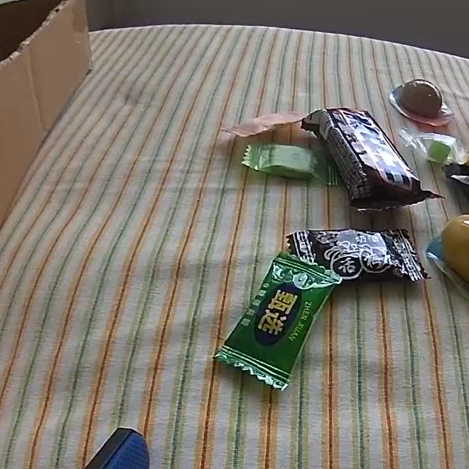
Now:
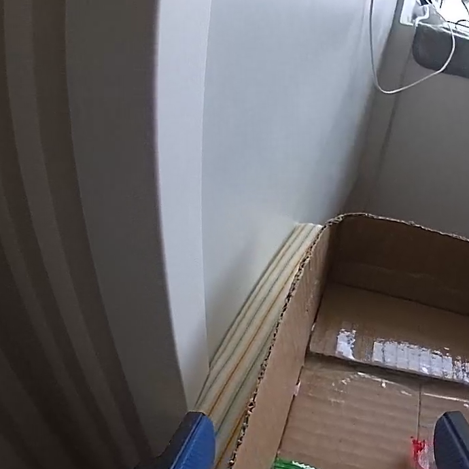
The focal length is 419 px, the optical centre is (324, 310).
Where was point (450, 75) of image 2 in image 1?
out of view
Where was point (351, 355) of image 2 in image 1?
out of view
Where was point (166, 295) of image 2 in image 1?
out of view
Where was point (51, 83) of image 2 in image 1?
out of view
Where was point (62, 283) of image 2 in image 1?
out of view
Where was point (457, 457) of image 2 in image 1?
on the gripper
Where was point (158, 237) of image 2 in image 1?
out of view
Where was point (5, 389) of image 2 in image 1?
out of view
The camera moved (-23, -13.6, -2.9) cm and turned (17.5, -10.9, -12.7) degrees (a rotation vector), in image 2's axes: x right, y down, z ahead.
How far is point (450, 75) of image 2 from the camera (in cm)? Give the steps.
Match in image 1: out of view, so can't triangulate
Estimated depth ≈ 61.1 cm
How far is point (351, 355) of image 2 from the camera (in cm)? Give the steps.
Match in image 1: out of view, so can't triangulate
Estimated depth ≈ 26.6 cm
